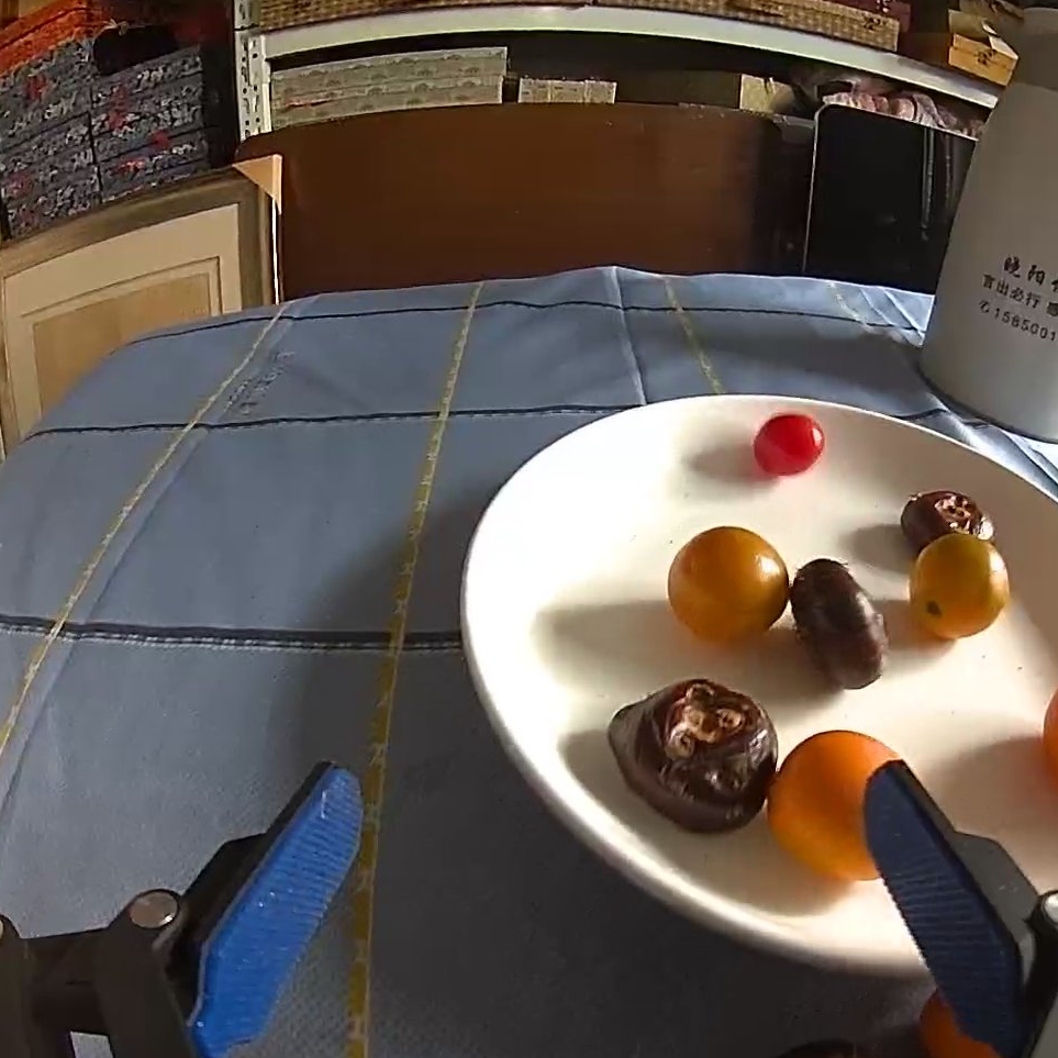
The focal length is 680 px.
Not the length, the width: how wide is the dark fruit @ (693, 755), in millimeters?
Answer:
39 mm
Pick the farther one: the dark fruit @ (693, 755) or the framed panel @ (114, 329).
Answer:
the framed panel
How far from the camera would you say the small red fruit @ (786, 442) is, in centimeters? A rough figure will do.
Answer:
28 cm
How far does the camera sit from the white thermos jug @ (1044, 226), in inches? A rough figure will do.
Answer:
12 in
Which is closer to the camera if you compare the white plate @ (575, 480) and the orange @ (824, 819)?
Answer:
the orange
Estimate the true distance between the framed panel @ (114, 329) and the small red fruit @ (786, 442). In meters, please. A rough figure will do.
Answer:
1.15 m
